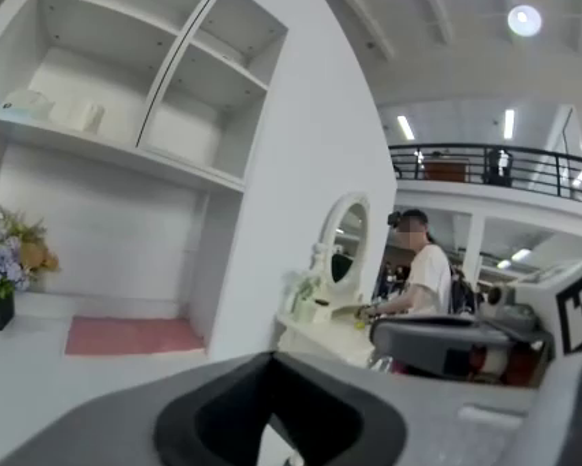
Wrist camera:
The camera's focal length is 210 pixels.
**What depth does the camera see pixel x=309, y=282 at? (in cm) Format: JSON**
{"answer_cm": 110.1}

**Estimate, in the real 3D scene, the distance from pixel x=303, y=371 to pixel x=172, y=248. (in cm) Format: JSON**
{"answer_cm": 74.9}

**Depth of pixel x=84, y=360 from the viewer? (in cm) Format: JSON**
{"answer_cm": 32.6}

**How far is pixel x=405, y=201 located from pixel x=309, y=282? (in cm) Format: JSON**
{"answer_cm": 260.5}

**When you look at this photo, can you tell me which of the two, pixel x=405, y=201 or pixel x=303, y=371, is positioned farther away from the camera that took it? Format: JSON**
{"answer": "pixel x=405, y=201"}

